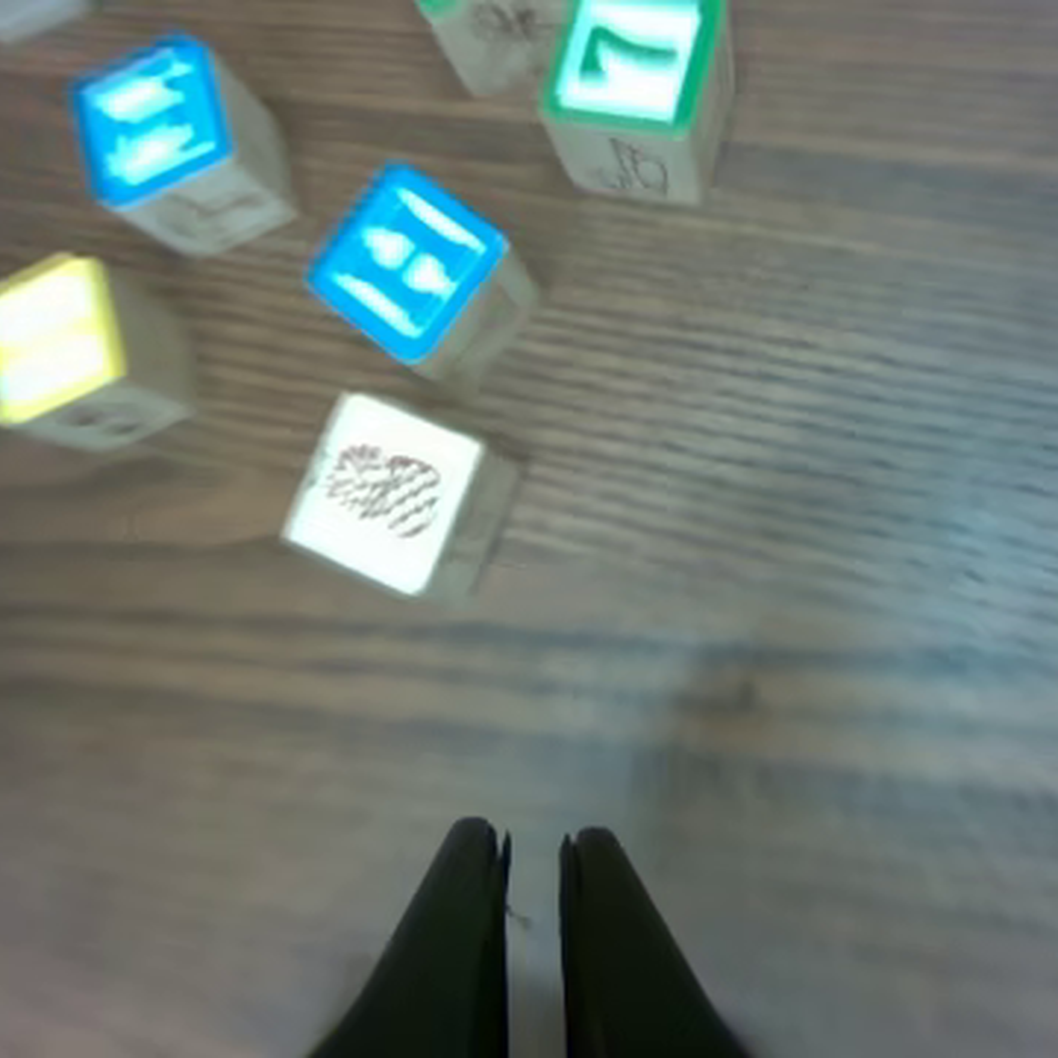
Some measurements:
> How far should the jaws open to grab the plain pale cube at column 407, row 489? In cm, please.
3.9
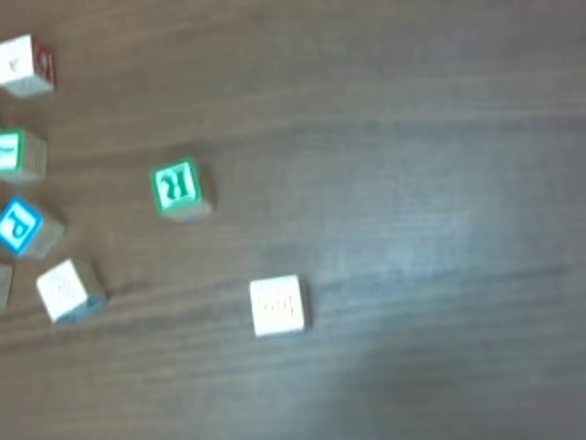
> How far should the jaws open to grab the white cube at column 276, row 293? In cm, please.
2.9
